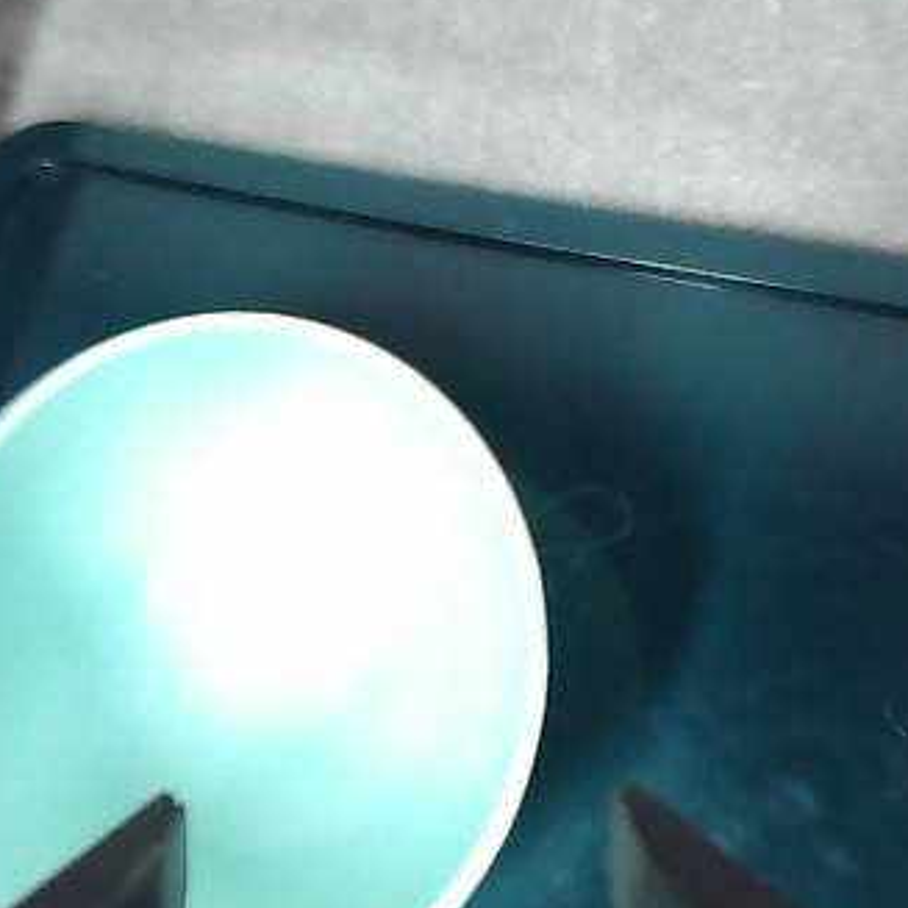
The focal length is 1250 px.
**Question:** Please report the left/right offset of the empty teal bowl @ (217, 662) from the gripper.
**Answer:** 0.038 meters left.

**Question:** I'd like the distance from the camera to the empty teal bowl.
**Answer:** 0.268 meters.

